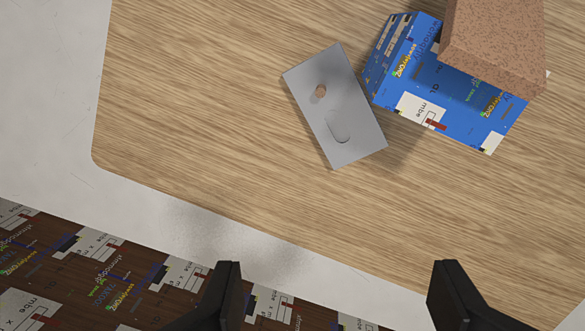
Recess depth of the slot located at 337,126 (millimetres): 3
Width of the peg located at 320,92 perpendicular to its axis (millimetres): 10
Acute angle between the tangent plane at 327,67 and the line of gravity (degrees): 90
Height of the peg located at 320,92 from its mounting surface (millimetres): 20
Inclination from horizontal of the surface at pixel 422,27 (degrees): 0
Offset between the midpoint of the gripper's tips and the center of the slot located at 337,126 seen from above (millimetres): 14
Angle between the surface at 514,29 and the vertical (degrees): 37
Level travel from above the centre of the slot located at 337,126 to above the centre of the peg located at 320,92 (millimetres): 41
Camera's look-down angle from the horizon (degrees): 66
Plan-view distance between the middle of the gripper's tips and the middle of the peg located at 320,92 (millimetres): 29
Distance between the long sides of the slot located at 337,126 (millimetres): 17
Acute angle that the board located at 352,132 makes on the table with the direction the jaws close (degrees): 63
